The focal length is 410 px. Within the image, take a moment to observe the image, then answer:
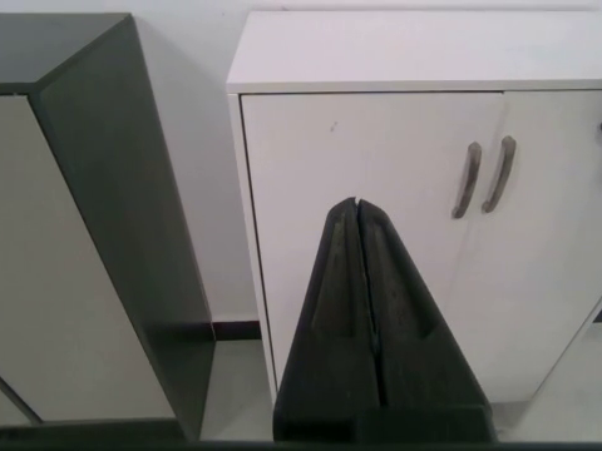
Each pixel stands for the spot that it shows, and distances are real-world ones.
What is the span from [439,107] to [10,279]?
1.786ft

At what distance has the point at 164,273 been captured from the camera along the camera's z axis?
709mm

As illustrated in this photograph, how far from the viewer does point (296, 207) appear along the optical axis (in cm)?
46.2

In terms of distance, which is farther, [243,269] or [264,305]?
[243,269]

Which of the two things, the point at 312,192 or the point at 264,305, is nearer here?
the point at 312,192

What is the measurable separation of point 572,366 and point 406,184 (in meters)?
0.87

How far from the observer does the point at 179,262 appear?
31.05 inches

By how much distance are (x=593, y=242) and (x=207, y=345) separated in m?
0.80

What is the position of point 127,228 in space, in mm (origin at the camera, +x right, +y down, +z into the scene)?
(-231, 5, 571)

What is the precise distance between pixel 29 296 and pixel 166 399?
11.90 inches

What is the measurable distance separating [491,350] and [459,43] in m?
0.48

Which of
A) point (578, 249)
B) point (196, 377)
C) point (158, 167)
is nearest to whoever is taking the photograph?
point (578, 249)

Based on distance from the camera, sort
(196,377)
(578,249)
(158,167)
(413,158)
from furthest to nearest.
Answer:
(196,377) → (158,167) → (578,249) → (413,158)

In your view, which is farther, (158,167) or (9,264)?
(158,167)

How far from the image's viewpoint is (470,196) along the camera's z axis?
44.7cm

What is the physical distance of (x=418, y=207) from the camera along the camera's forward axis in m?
0.47

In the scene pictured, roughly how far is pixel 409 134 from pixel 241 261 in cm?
57.6

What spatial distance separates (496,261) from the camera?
0.53 m

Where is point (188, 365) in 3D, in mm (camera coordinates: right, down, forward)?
(-221, 276, 832)

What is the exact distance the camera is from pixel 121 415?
0.78 metres

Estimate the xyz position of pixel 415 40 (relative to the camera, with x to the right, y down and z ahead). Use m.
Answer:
(0.133, -0.215, 0.482)

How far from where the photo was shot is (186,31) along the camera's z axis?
62.2 cm

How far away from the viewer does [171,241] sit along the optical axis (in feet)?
2.46
